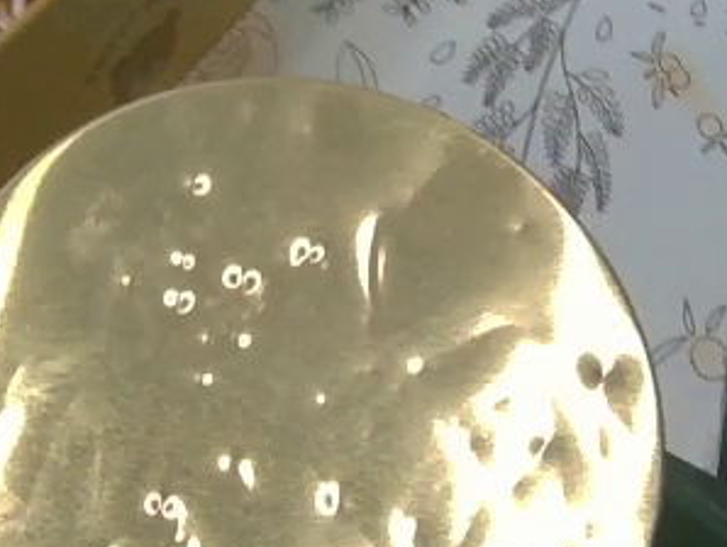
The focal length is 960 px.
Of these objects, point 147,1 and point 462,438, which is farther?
point 147,1

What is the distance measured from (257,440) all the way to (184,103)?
39 millimetres

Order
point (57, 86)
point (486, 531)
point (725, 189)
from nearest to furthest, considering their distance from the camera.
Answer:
1. point (486, 531)
2. point (57, 86)
3. point (725, 189)

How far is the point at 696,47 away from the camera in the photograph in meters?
0.22

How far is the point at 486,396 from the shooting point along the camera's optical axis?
9.4 cm

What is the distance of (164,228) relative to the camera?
9.8cm

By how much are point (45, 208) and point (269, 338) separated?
0.03 m

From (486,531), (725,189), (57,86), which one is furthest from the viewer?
(725,189)

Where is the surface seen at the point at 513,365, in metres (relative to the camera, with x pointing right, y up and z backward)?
(0.015, -0.009, -0.095)

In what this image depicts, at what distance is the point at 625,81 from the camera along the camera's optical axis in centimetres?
20.9

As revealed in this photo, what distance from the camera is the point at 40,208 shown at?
9.8 cm

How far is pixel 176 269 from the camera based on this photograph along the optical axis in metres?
0.10

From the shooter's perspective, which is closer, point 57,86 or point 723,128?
point 57,86

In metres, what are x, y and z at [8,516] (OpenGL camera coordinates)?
(-0.033, -0.022, -0.085)

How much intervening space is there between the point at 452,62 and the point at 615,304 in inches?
4.54

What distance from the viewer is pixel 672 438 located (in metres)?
0.18

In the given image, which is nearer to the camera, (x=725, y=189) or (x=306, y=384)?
(x=306, y=384)

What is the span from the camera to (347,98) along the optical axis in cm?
10.7

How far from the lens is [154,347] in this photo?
93mm

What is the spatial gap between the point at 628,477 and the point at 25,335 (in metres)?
0.06

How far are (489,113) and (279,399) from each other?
0.400 feet

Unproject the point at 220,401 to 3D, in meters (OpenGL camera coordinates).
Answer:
(-0.014, -0.012, -0.091)

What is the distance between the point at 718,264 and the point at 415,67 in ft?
0.24
